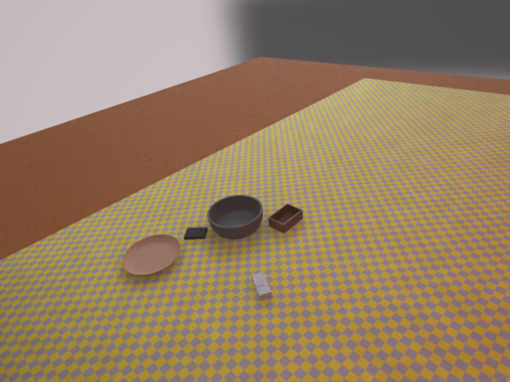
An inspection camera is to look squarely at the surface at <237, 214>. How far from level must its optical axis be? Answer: Roughly 88°.
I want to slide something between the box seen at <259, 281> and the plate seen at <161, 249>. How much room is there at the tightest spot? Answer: Roughly 0.186 m.
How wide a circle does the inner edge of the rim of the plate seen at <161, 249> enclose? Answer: Roughly 0.134 m.
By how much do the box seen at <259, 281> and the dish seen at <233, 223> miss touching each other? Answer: Roughly 0.130 m.
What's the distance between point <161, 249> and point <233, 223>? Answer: Roughly 0.188 m.
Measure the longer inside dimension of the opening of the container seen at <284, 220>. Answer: Roughly 0.070 m.
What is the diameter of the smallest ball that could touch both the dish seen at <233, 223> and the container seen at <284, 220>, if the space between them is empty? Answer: Roughly 0.014 m.
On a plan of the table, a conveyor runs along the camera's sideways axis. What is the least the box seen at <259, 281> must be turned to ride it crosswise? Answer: Roughly 12°.
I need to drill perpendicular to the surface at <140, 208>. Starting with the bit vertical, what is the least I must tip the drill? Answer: Roughly 0°.
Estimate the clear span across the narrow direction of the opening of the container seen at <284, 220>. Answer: Roughly 0.045 m.
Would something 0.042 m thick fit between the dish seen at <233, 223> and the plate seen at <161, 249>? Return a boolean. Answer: True
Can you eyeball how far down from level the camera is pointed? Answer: Roughly 32°.
